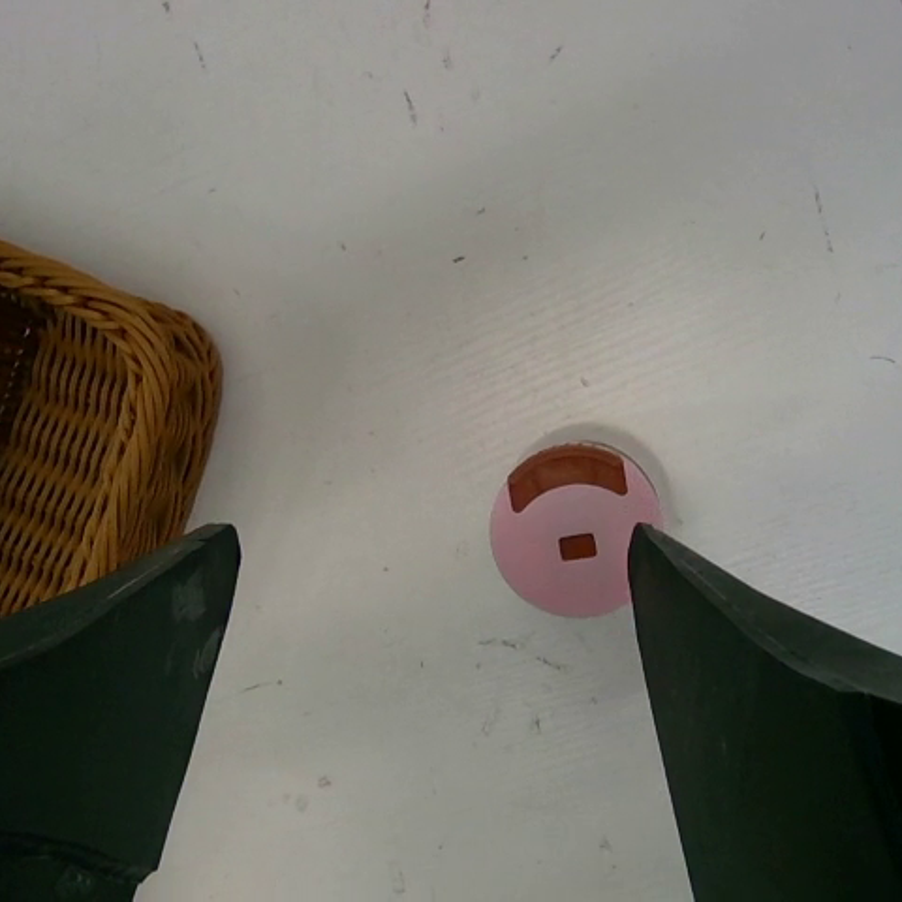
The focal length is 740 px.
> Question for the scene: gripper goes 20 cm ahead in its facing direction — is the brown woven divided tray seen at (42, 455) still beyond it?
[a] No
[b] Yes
a
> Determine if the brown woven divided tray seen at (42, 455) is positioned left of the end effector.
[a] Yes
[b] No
a
